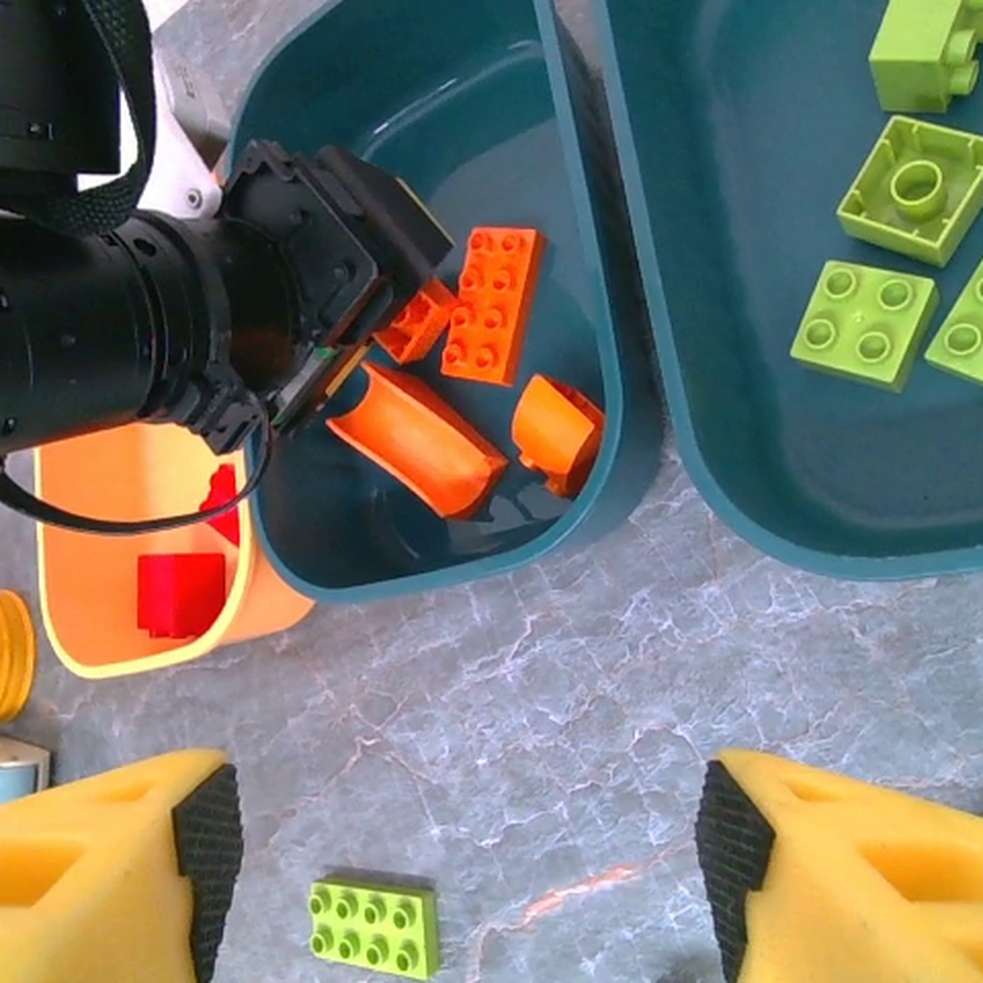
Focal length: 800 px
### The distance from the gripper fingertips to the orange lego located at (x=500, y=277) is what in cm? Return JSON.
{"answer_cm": 26.4}

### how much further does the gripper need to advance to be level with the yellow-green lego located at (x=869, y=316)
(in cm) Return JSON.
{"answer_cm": 16.8}

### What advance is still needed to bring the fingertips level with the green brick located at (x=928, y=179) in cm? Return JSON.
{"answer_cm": 18.0}

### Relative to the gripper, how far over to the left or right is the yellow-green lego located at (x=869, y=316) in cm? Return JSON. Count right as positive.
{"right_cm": 12.1}

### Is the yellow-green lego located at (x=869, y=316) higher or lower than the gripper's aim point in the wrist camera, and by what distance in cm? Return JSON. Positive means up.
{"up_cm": 1.4}

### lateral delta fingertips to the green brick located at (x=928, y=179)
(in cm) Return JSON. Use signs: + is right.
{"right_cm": 13.6}

